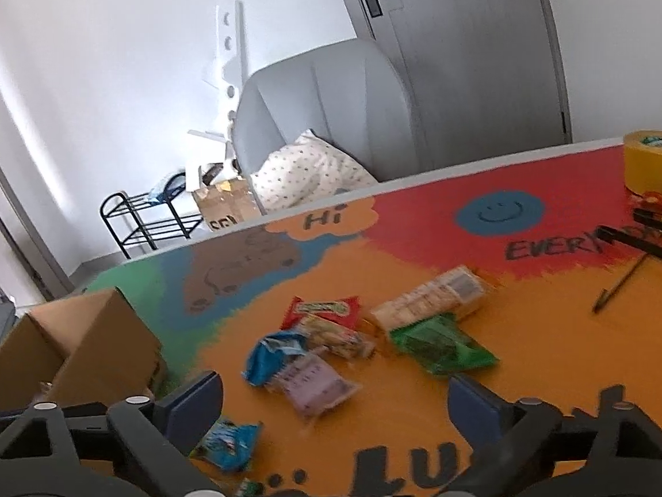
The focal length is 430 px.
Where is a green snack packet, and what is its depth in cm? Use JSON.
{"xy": [445, 351], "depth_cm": 26.7}
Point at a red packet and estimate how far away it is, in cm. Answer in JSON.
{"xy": [340, 311], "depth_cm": 36.2}
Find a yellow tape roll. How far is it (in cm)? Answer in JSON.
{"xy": [656, 158], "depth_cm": 32.3}
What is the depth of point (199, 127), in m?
2.074
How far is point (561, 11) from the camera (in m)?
1.347
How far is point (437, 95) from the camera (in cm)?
183.4
